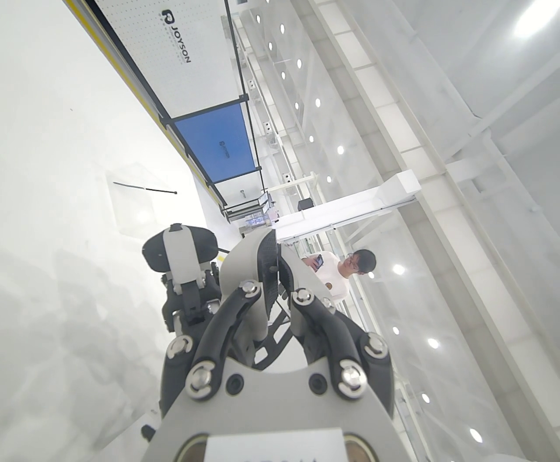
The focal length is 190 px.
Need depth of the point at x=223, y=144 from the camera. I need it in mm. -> The point at x=223, y=144 sits about 2260 mm away.
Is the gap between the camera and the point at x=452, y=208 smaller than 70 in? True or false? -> false
